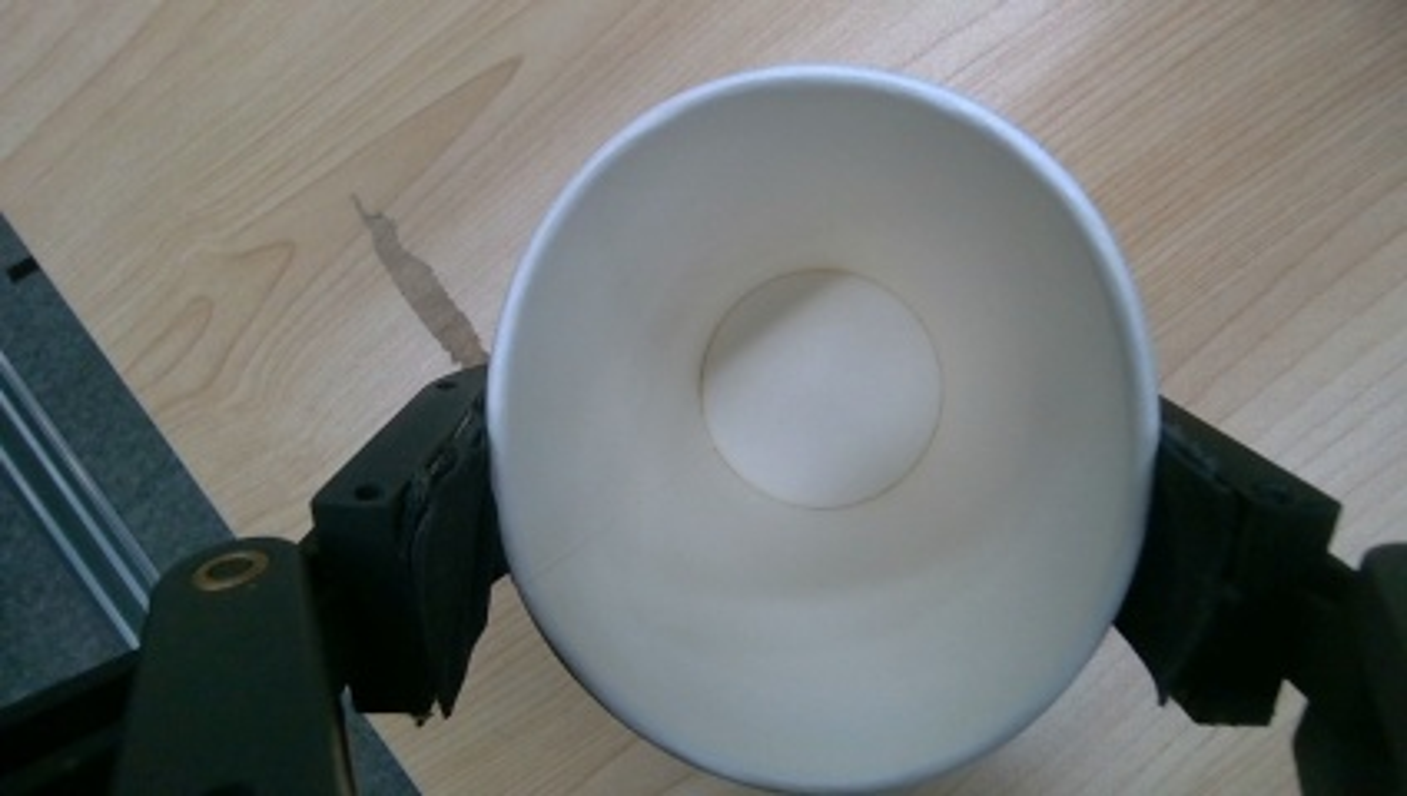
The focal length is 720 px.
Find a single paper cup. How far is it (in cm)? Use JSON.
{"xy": [821, 432], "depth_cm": 14.6}
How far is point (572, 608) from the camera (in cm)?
8.5
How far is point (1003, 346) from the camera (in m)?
0.10
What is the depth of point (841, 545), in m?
0.12
